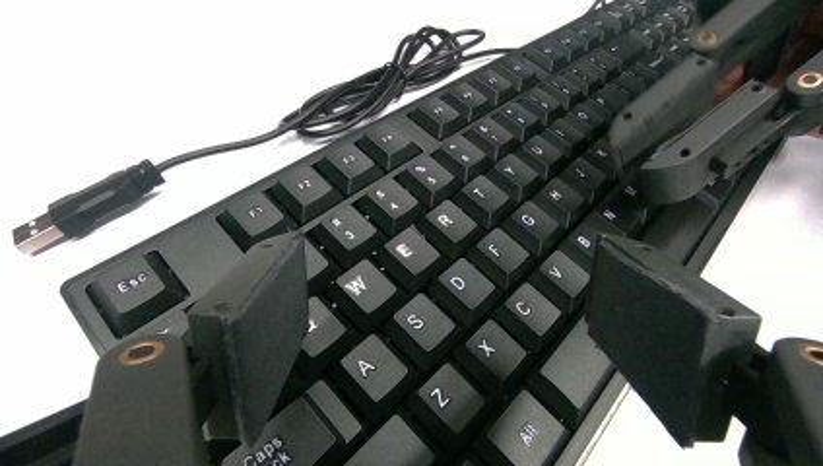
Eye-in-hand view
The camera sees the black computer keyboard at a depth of 5.5 in.
